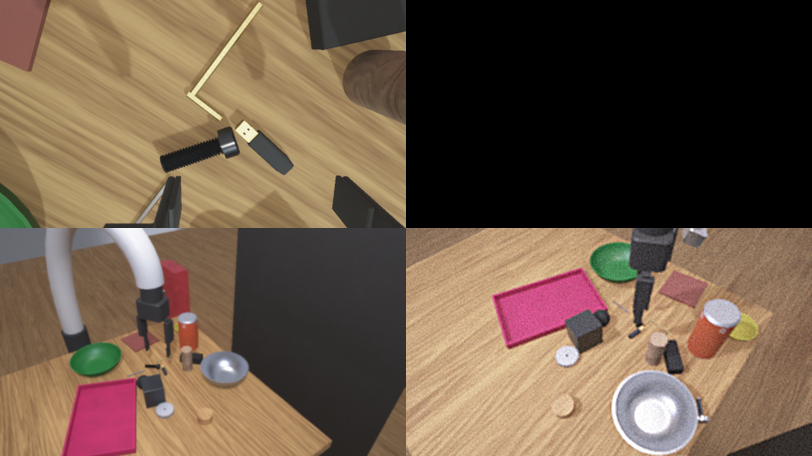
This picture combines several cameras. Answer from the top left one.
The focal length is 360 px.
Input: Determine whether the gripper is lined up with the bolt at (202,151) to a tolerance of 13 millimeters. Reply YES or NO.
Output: NO
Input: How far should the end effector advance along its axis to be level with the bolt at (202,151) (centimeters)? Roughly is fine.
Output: 6 centimeters
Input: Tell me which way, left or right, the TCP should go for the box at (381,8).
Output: right
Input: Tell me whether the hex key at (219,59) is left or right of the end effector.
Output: left
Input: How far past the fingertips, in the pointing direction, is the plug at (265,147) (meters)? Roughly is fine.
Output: 0.06 meters
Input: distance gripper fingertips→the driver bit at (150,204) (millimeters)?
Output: 100 millimeters
